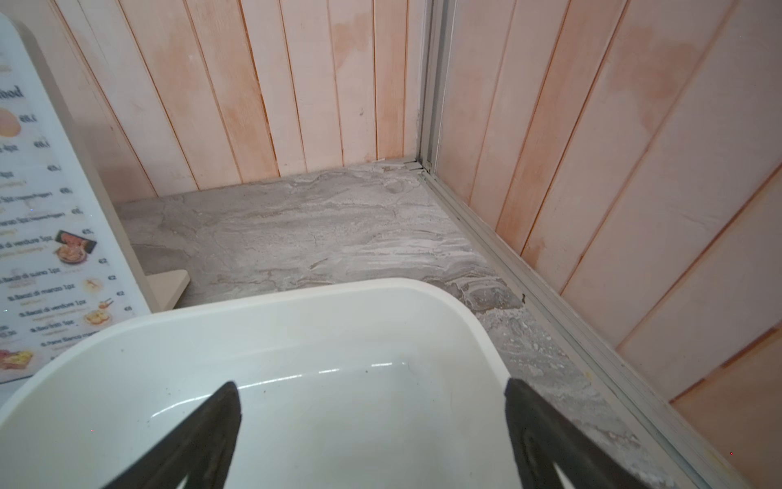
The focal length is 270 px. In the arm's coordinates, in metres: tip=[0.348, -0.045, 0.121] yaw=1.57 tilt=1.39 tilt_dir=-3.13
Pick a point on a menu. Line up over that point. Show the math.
Menu: pixel (69, 284)
Where the gripper would land: below the image
Error right in the image ≈ -0.208 m
Error up in the image ≈ 0.083 m
Image right, in the arm's axes = (cos(yaw), sin(yaw)) = (cos(1.57), sin(1.57)) = (0.001, 1.000)
Image up, in the arm's axes = (-sin(yaw), cos(yaw)) = (-1.000, 0.001)
Move = error right × image right + error up × image up = -0.208 × (0.001, 1.000) + 0.083 × (-1.000, 0.001) = (-0.083, -0.208) m
Target = tip + move = (0.348, -0.045) + (-0.083, -0.208) = (0.265, -0.253) m
Length of the move = √((-0.083)² + (-0.208)²) = 0.224 m
Already lined up (within 0.02 m)? 0.224 ≥ 0.02, so no
